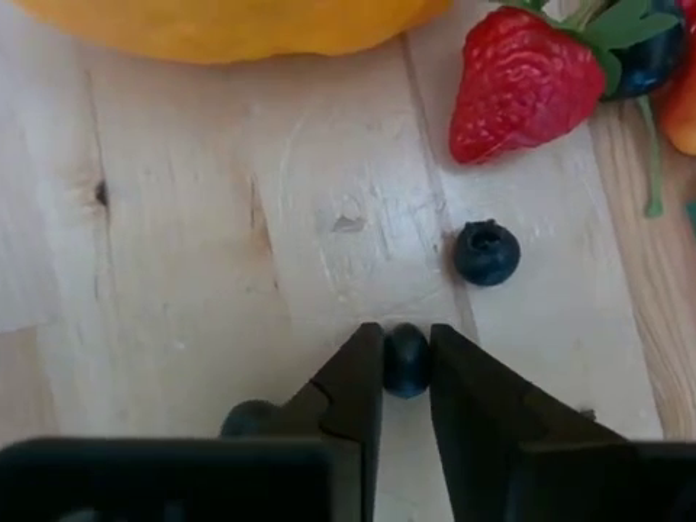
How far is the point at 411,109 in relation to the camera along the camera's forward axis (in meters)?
0.110

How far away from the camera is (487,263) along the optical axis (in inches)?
3.97

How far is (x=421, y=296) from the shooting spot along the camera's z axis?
0.357ft

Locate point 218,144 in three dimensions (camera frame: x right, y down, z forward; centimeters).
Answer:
(-2.8, -2.5, 10.2)

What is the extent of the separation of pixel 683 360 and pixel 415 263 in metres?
0.077

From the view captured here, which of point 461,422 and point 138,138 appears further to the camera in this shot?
point 138,138

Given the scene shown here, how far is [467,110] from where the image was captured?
0.097 m

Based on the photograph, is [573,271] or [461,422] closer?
[461,422]

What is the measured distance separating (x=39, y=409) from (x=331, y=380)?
0.062 meters

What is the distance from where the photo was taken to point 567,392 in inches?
4.49

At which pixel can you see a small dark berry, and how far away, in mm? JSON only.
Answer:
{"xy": [403, 360], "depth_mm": 99}

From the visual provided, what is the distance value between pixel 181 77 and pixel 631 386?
0.130 metres

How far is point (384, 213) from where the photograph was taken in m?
0.108

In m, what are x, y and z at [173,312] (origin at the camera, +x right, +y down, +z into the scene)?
(-0.036, 0.011, 0.100)

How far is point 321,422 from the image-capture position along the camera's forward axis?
0.204 feet

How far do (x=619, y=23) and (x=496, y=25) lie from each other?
0.027 metres

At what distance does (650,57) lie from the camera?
0.102 m
